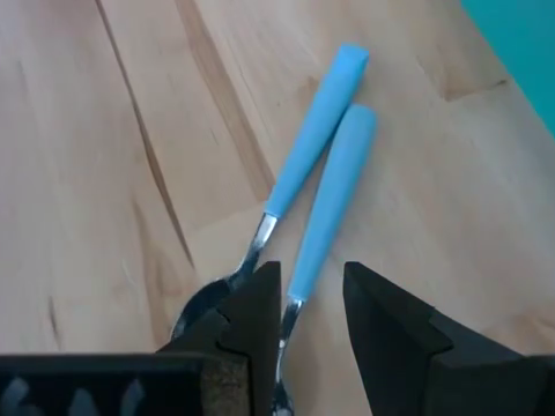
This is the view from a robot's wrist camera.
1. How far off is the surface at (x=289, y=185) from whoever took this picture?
I'd say 0.151 meters.
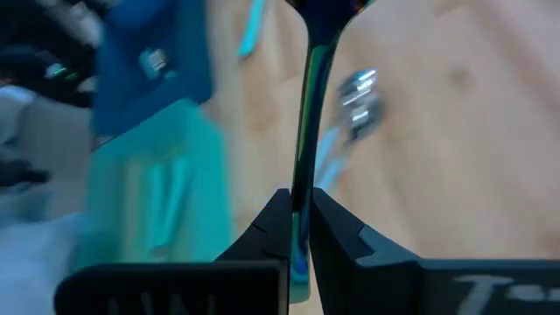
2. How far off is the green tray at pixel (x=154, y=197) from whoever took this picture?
I'd say 0.375 meters.
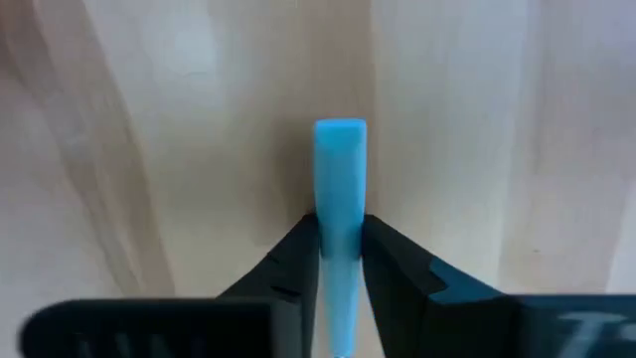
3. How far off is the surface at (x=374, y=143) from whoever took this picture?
I'd say 0.104 meters.
